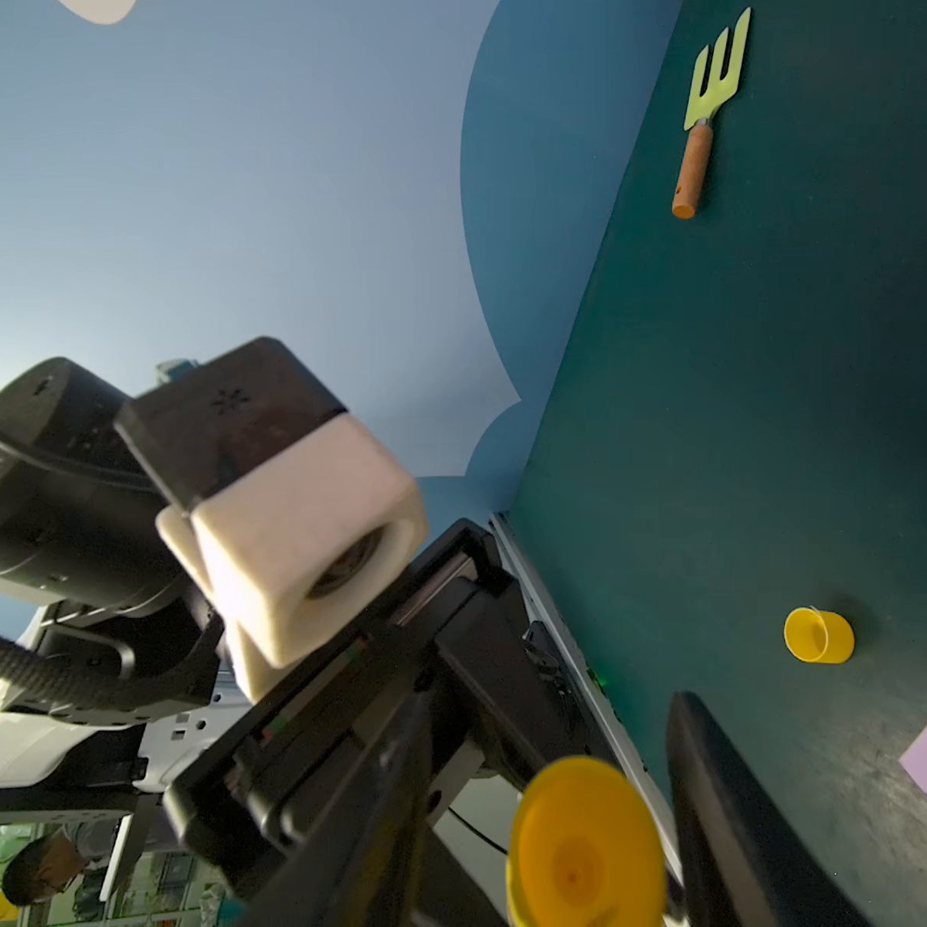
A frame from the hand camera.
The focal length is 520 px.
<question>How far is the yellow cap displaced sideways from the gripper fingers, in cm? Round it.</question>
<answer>right: 15</answer>
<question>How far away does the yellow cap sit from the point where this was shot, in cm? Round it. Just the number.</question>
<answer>28</answer>
